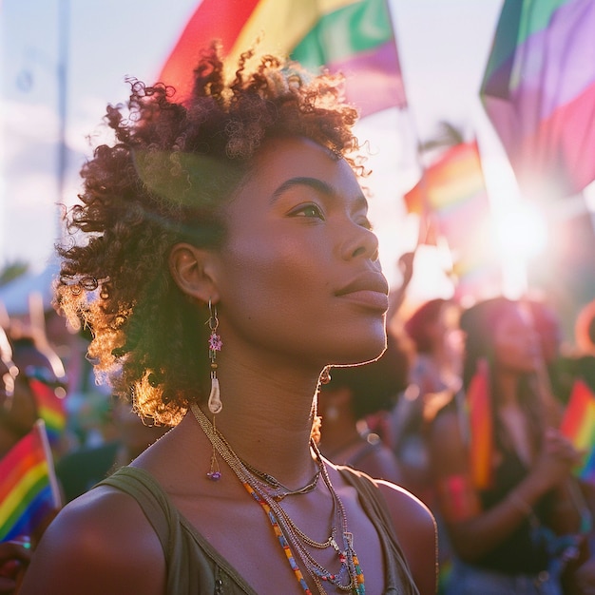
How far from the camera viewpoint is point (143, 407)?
8.06 feet

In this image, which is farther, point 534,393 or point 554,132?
point 534,393

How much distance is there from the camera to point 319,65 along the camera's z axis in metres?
4.25

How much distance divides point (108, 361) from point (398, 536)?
3.43ft

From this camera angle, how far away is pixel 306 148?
7.64 ft

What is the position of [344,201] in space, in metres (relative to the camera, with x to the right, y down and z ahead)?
(0.13, -0.27, 2.27)

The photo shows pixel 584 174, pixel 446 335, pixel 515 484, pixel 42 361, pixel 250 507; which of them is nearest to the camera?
pixel 250 507

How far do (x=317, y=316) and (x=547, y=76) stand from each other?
88.9 inches

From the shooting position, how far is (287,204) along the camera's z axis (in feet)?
7.16

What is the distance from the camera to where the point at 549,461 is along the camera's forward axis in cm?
423

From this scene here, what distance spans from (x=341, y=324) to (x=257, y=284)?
0.81ft

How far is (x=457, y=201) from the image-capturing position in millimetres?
5785

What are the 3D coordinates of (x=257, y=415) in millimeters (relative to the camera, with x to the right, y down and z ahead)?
(-111, 325, 2236)

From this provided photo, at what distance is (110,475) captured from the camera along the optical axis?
2.04 metres

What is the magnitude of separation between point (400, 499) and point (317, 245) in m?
0.98

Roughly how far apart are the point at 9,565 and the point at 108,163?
4.56 ft

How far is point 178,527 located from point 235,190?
91cm

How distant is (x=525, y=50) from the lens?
12.5ft

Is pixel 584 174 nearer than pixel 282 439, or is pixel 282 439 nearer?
pixel 282 439

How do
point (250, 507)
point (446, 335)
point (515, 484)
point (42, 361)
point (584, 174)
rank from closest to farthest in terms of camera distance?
point (250, 507) → point (584, 174) → point (515, 484) → point (42, 361) → point (446, 335)

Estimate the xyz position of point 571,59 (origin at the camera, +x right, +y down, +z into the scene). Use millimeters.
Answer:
(1229, -1067, 3646)

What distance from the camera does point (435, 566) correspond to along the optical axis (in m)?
2.66

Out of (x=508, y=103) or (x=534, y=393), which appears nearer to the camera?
(x=508, y=103)
